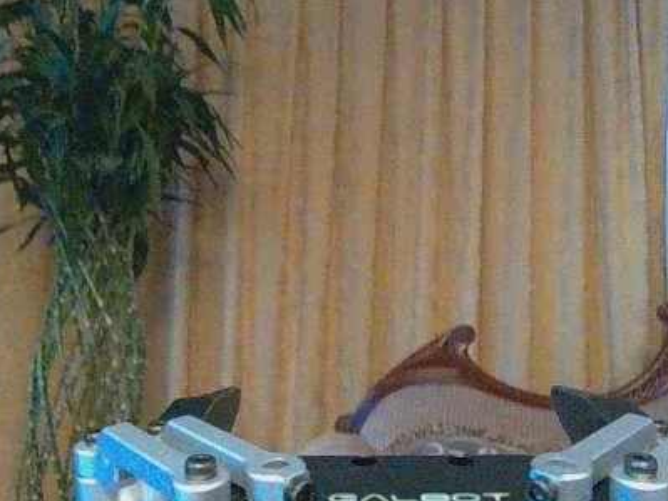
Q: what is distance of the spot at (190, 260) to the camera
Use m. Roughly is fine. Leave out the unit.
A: 2.5
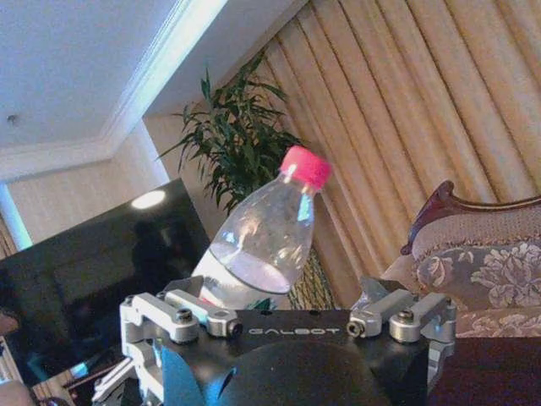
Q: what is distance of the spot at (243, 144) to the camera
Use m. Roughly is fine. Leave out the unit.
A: 2.1
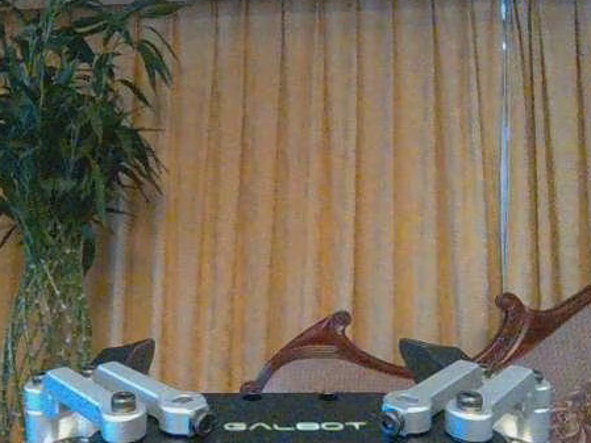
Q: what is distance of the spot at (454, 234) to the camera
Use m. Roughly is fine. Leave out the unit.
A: 2.3
